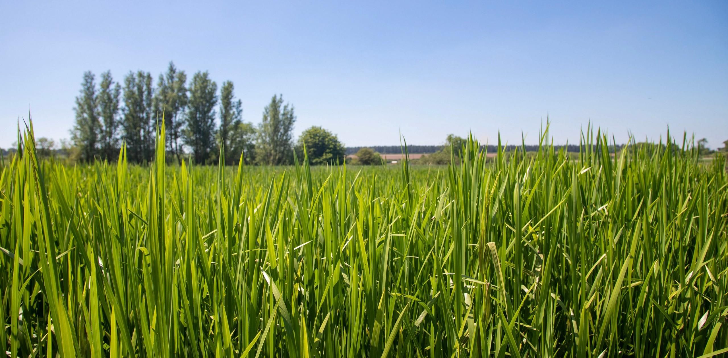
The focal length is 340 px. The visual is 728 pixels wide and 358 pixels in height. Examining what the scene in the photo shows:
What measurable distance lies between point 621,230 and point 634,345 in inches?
11.6

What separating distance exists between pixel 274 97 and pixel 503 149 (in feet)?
176

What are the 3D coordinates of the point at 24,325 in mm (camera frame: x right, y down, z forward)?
(-634, 275, 629)

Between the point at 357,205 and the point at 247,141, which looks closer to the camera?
the point at 357,205

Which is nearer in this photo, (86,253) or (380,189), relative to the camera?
(86,253)

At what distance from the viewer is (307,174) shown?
1.03 meters

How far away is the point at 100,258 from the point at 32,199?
8.0 inches

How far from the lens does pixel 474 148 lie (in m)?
1.11

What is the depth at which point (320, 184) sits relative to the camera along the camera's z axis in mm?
1451

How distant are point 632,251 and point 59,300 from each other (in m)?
1.05

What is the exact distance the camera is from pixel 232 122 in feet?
159

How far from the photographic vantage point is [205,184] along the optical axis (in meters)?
4.02

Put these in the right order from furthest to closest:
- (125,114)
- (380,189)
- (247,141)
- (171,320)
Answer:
1. (247,141)
2. (125,114)
3. (380,189)
4. (171,320)

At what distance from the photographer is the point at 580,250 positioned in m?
0.81

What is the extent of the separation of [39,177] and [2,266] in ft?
1.37

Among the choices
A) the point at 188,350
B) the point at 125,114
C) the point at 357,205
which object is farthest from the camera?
the point at 125,114

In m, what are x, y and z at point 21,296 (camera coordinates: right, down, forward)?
(-0.67, 0.23, 0.66)

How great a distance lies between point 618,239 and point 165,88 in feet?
178

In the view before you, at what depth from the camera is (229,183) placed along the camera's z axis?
0.93 m

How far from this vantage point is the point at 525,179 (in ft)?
4.16

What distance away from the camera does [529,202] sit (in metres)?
1.00

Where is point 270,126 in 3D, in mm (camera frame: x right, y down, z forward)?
(-14430, -8129, 52094)

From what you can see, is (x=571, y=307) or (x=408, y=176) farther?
(x=408, y=176)
